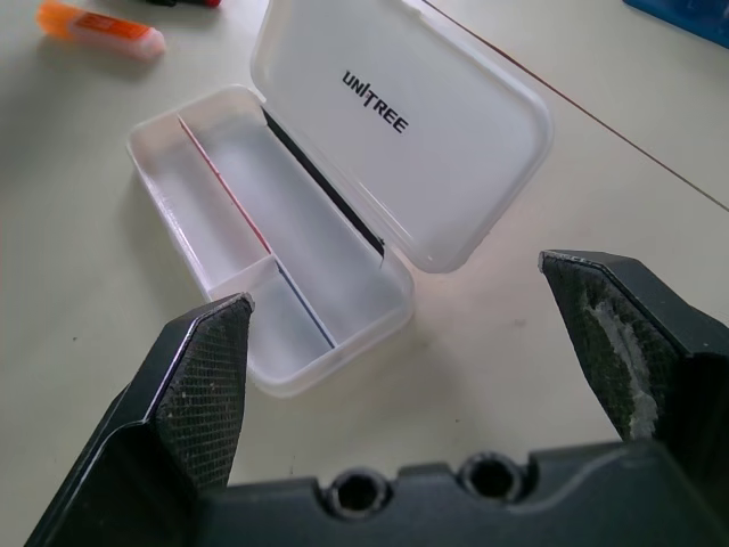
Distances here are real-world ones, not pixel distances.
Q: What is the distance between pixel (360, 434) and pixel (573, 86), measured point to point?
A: Looks like 272mm.
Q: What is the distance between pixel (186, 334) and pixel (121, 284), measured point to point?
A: Looks like 180mm.
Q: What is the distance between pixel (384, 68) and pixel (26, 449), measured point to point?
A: Looks like 239mm.
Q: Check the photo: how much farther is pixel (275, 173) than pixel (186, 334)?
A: It's 188mm farther away.
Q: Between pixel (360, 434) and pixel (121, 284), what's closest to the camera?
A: It looks like pixel (360, 434) is nearer.
